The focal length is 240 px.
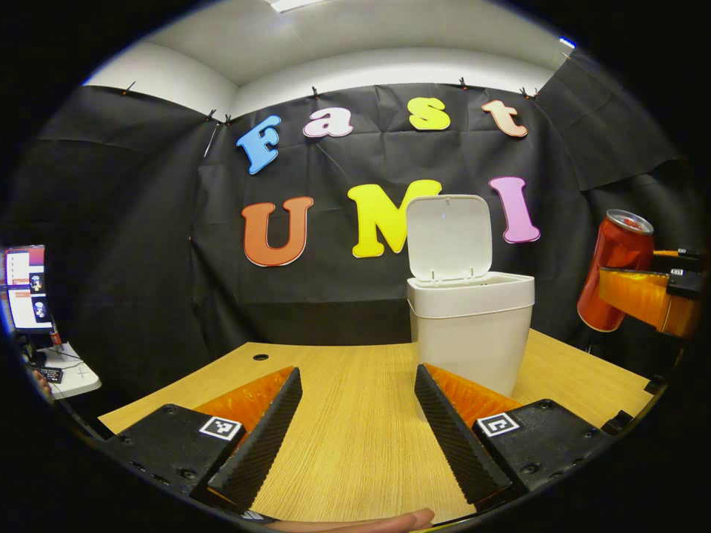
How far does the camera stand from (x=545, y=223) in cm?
66.6

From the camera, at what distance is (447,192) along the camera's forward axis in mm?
744

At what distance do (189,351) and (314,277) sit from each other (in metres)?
0.616

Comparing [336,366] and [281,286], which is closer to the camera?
[336,366]

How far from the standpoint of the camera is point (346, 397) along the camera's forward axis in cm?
40.4

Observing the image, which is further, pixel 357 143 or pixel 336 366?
pixel 357 143

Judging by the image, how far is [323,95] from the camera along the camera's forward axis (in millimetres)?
810

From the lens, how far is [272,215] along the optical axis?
797mm

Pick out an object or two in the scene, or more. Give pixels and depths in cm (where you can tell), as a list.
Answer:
- white desktop bin (469, 326): 27.0 cm
- wooden table (347, 436): 27.7 cm
- side desk (75, 377)

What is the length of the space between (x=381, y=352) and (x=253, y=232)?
0.631 meters

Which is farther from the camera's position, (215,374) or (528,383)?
(215,374)

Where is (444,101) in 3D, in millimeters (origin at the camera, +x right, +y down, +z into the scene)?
(384, -834, 750)

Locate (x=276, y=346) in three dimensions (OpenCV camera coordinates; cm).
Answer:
(-26.5, 30.0, 72.1)

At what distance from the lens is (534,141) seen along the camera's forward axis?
0.652 metres

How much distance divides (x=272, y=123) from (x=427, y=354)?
3.591 feet

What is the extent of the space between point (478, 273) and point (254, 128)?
1066 millimetres

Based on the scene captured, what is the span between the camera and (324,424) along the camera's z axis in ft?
1.017

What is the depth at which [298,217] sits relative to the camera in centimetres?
79.1
